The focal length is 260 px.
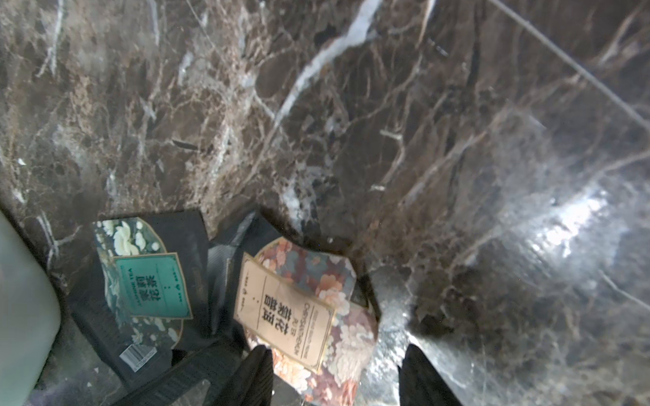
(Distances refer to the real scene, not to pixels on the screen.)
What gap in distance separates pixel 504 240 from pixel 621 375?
0.052m

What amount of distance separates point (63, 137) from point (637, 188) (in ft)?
0.889

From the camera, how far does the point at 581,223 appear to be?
0.074m

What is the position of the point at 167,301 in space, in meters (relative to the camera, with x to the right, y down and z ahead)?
(-0.089, 0.052, 0.151)

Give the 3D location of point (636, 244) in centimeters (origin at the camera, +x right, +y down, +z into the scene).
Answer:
(8.8, 1.1, 7.0)

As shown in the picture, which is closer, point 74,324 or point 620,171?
point 620,171

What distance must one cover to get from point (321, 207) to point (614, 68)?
93mm

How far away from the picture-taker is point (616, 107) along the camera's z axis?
67mm

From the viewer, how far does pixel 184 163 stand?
0.433 ft

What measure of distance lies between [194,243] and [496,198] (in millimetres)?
138

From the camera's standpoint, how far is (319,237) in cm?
11.0

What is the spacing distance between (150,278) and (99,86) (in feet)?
0.337

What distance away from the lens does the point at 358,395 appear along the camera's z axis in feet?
0.392

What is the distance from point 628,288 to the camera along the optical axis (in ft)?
0.239

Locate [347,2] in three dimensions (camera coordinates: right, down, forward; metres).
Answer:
(0.008, -0.063, 0.087)

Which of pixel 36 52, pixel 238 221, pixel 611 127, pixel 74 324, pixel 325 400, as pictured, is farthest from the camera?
pixel 74 324

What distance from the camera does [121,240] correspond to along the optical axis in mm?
161

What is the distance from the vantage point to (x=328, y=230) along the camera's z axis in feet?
0.355

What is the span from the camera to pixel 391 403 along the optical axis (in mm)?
113

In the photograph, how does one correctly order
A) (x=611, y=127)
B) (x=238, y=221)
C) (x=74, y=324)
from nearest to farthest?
1. (x=611, y=127)
2. (x=238, y=221)
3. (x=74, y=324)

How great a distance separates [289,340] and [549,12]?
0.429ft

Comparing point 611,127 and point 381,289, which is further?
point 381,289

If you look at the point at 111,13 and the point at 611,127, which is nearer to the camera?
the point at 611,127
